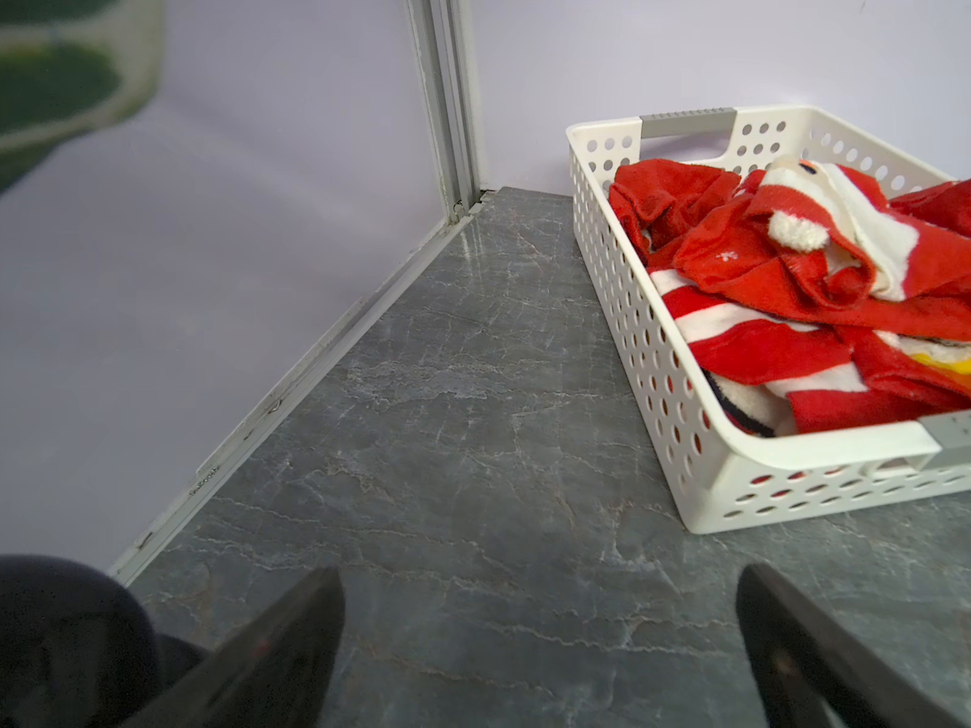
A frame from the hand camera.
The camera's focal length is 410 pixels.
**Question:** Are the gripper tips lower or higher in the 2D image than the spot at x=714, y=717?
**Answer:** higher

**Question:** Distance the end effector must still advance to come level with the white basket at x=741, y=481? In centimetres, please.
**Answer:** 5.3

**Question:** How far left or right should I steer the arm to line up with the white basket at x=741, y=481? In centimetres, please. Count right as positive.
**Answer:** +7.8

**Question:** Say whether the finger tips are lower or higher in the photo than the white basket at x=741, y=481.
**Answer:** lower

